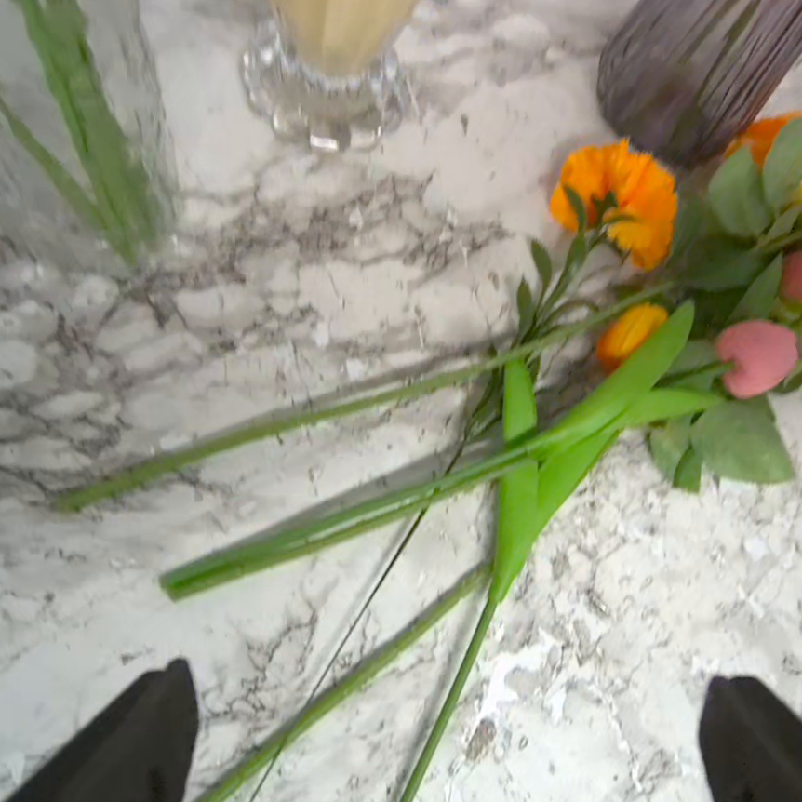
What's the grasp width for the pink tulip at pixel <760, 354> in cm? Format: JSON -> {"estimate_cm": 3.7}
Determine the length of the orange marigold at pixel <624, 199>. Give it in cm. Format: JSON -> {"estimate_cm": 7.1}
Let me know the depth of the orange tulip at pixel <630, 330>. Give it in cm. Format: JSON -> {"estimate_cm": 33.9}
